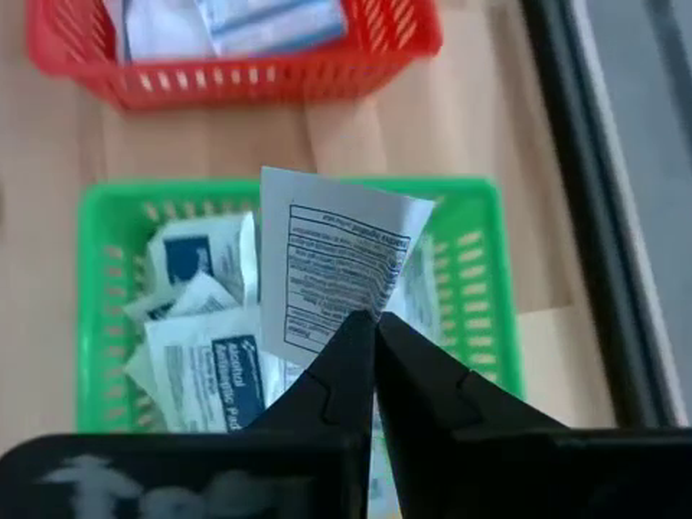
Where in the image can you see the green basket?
(111,290)

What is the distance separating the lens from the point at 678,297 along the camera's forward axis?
0.298m

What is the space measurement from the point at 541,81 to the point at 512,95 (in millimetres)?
20

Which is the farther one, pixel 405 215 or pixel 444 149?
pixel 444 149

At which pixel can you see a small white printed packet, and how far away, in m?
[340,267], 0.112 m

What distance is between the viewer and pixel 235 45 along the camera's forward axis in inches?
8.13

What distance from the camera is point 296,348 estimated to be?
0.130m

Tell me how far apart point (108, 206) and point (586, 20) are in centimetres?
26.2

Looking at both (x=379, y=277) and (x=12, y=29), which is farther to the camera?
(x=12, y=29)

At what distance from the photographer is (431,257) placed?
0.657 ft

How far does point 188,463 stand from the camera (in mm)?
35

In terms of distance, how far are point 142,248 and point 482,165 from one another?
0.568 feet

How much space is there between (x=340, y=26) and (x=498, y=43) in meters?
0.102

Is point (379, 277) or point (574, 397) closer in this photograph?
point (379, 277)

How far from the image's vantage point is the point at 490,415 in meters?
0.061

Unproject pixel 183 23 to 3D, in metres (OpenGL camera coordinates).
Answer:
(-0.071, 0.103, -0.202)

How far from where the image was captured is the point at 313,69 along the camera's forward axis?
0.191 m

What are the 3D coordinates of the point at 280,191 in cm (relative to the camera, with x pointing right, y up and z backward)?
(-1.6, 1.6, -11.2)

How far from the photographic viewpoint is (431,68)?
0.253 meters
